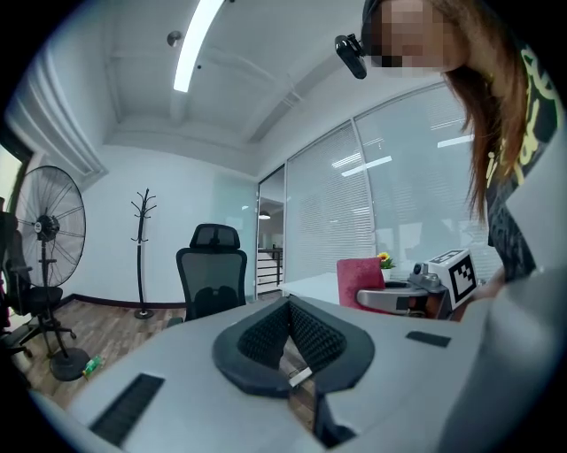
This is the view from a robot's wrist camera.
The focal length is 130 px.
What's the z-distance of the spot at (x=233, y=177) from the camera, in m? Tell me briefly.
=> Close to 2.39 metres.
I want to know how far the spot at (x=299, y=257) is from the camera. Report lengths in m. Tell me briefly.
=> The camera is 1.58 metres from the spot at (x=299, y=257).
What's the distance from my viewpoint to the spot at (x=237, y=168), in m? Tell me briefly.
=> I'd estimate 2.48 metres.
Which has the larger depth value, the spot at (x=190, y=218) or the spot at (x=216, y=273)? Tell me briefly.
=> The spot at (x=190, y=218), I'd say.
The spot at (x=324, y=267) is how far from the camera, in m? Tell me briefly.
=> Depth: 1.29 metres.
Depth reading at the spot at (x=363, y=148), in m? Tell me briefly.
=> Estimated at 1.04 metres.
